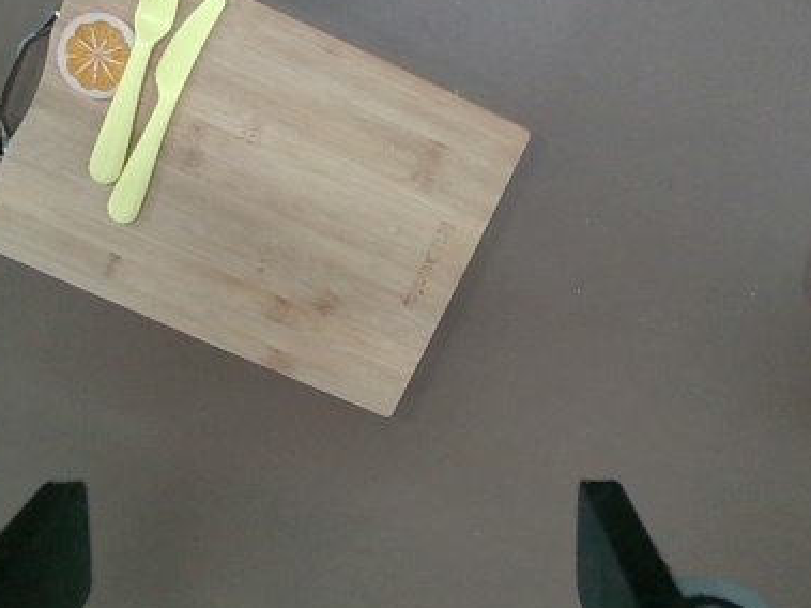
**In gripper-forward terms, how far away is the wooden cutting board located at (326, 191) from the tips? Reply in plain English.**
Depth-wise, along the approach, the wooden cutting board located at (326, 191) lies in front of the fingers by 42.5 centimeters.

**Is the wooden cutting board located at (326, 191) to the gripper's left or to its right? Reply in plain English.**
The lateral correction needed for the wooden cutting board located at (326, 191) is to the left.

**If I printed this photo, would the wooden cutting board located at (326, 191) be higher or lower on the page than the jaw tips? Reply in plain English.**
In the photo, the wooden cutting board located at (326, 191) appears higher than the jaw tips.

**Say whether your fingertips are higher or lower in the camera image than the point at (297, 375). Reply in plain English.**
The fingertips are lower in the camera image.

